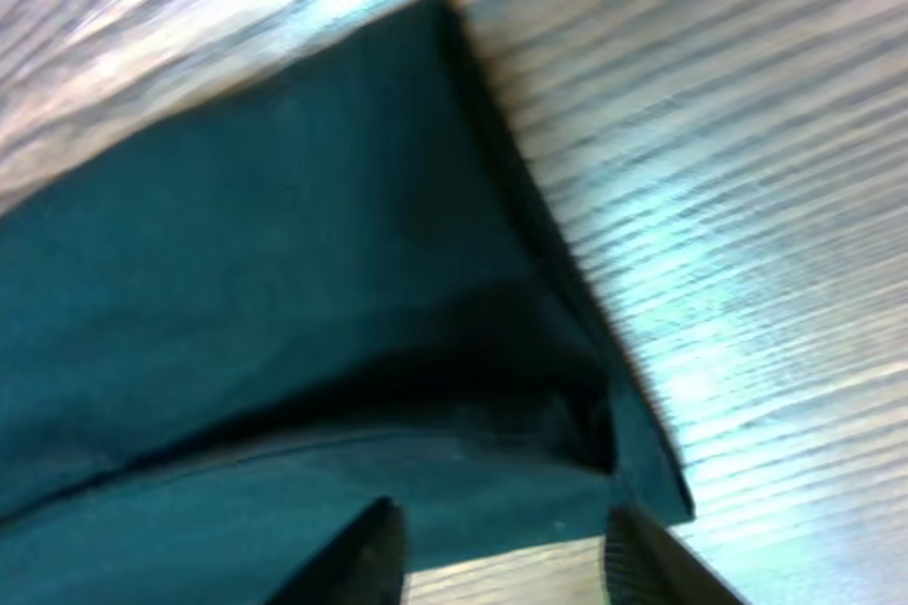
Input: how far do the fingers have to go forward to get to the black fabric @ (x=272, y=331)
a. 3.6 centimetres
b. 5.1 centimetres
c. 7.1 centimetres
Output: c. 7.1 centimetres
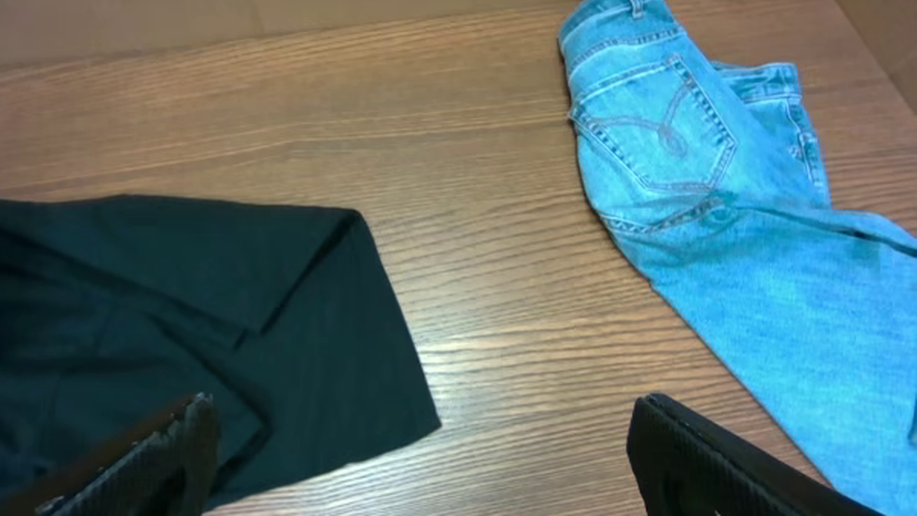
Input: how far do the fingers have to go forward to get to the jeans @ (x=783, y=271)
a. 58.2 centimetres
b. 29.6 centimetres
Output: b. 29.6 centimetres
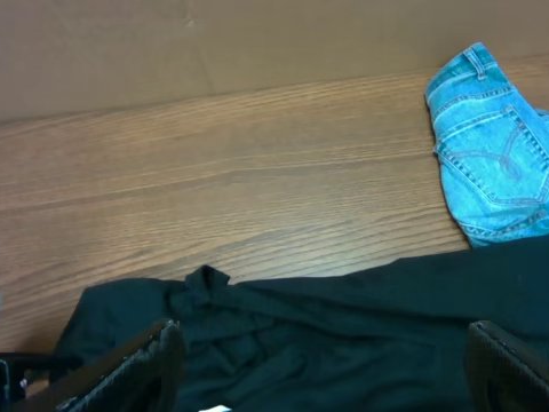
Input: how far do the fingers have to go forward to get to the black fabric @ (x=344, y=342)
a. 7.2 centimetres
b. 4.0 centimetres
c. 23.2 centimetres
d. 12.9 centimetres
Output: c. 23.2 centimetres
